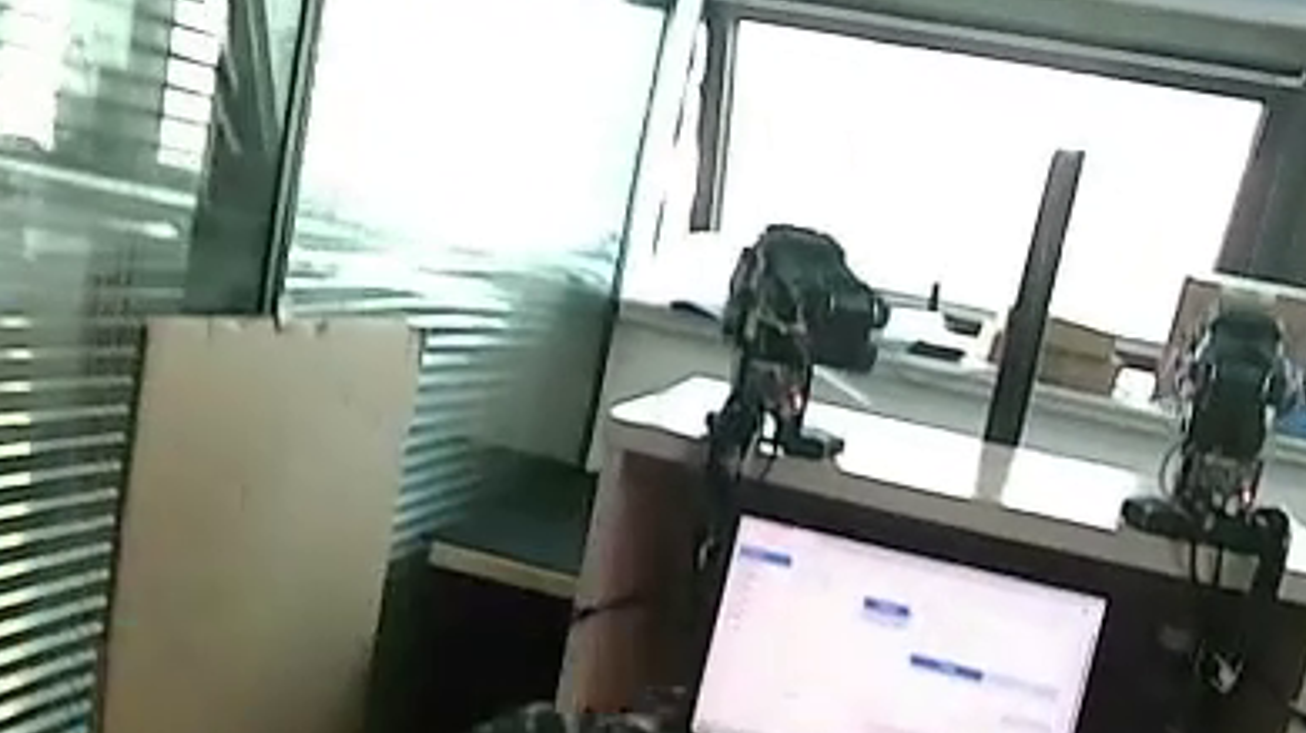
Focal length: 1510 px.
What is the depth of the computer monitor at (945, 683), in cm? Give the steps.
Real size ≈ 38.5 cm
Opposite edges: (716, 628), (1077, 715)
Size in pixels = √((1077 - 716)² + (715 - 628)²) = 371 px
Depth = focal length × real size / size in pixels = 1510 × 38.5 / 371 = 156.7 cm
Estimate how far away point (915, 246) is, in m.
2.618
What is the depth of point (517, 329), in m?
2.223
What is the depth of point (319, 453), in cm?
171.1
